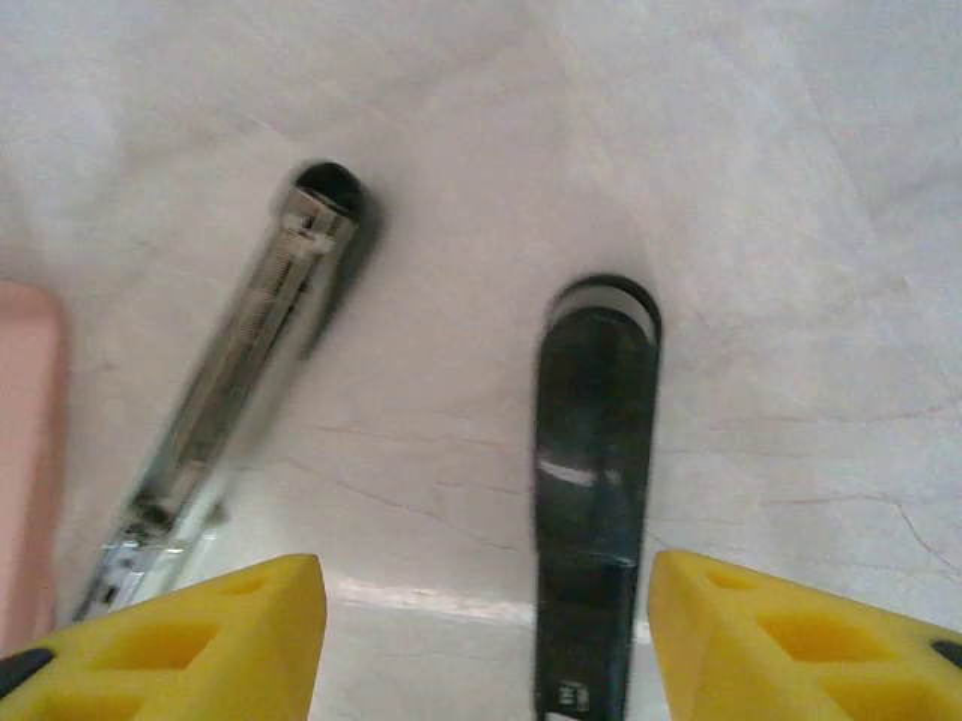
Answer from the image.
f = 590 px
what's the side-to-side gap from the fingers to the pink tray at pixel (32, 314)
In cm, please. 18.2 centimeters left.
In the approach direction, what's the distance between the fingertips and the pink tray? In cm, please. 15.4 centimeters.
